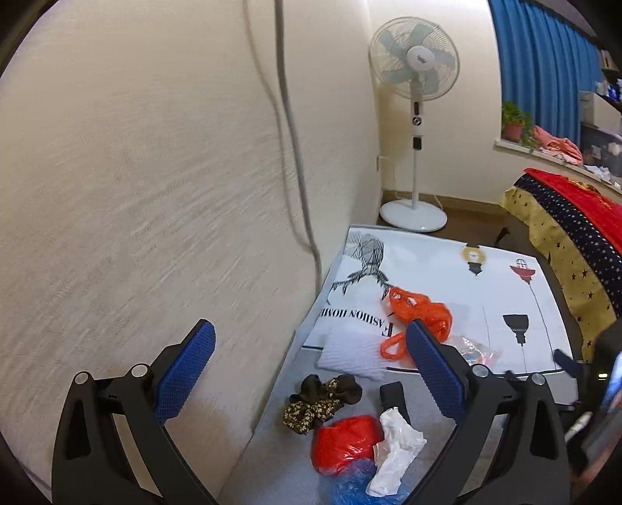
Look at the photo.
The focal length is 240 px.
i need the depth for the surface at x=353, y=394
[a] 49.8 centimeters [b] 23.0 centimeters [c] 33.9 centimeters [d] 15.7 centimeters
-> [b]
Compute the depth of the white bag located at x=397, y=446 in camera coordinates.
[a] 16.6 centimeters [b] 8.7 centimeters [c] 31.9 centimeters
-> [a]
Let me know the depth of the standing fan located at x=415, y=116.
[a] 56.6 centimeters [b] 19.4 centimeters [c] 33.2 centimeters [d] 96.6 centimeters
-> [d]
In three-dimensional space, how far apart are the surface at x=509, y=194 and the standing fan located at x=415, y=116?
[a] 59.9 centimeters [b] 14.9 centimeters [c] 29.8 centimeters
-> [a]
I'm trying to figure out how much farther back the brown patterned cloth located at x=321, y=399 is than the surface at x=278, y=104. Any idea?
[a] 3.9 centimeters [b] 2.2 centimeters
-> [a]
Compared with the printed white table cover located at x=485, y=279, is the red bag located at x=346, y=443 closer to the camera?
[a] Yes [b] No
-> [a]
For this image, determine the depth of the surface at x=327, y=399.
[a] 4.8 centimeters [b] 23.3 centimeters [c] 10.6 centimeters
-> [b]
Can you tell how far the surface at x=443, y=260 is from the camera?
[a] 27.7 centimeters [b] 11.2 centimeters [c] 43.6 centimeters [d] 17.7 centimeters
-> [c]
